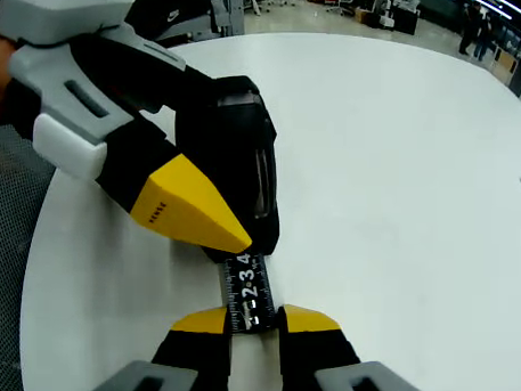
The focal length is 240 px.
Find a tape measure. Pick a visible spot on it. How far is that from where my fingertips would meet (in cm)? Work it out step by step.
Where the fingertips would meet: pixel (264, 304), depth ≈ 12.5 cm
Tape measure: pixel (251, 308), depth ≈ 11.6 cm
Forward = object depth − fingertip depth = 11.6 − 12.5 = -0.9 cm
Right of the fingertips ≈ -0.7 cm
Down from the fingertips ≈ -0.2 cm
Total distance = √(forward² + right² + down²) = √((-0.9)² + (-0.7)² + (-0.2)²) = 1.2 cm
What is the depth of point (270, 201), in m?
0.109
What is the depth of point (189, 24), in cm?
72.2
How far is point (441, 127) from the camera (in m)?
0.231
